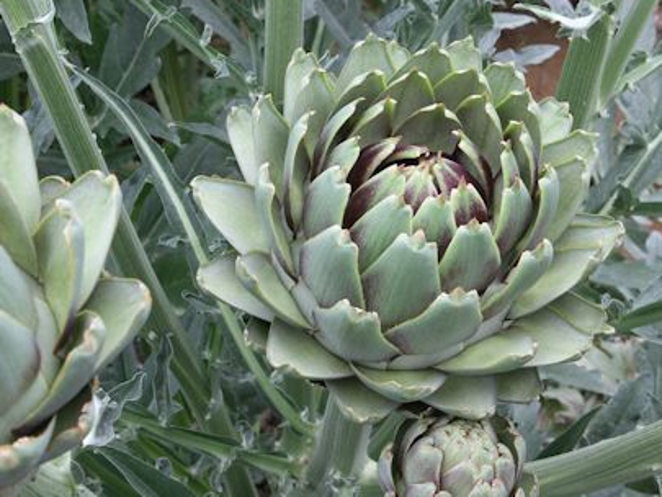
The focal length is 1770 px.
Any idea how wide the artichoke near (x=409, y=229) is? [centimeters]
Best guess: 12.3 cm.

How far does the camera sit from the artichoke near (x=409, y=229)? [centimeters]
Approximately 50.0 cm.

